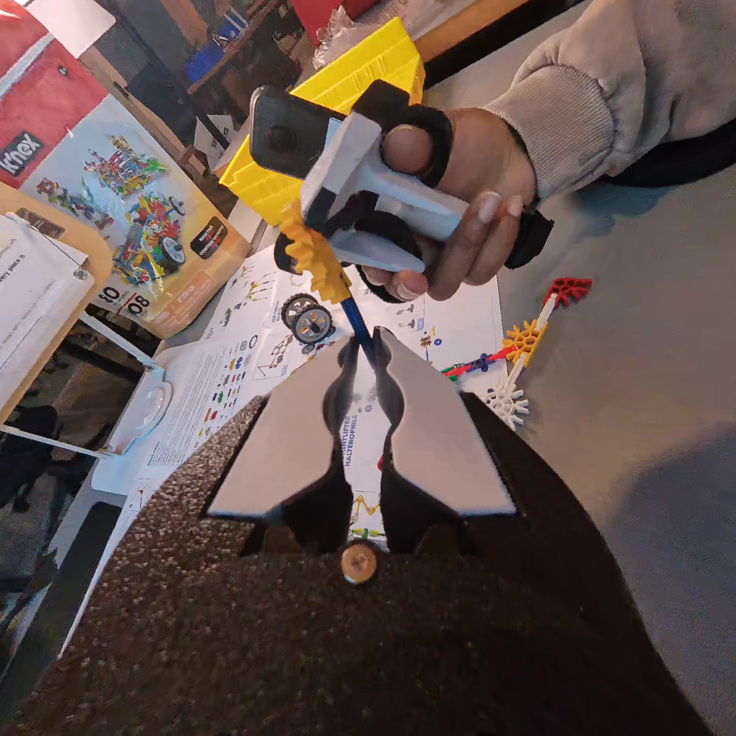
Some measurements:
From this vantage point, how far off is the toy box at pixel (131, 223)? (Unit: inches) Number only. 17.5
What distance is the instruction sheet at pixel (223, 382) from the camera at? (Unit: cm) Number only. 40.0
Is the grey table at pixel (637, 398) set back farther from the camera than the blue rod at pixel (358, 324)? yes
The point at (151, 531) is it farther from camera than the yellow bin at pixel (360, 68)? no
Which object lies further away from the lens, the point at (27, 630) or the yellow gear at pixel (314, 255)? point at (27, 630)
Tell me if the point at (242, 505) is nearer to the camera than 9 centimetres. yes
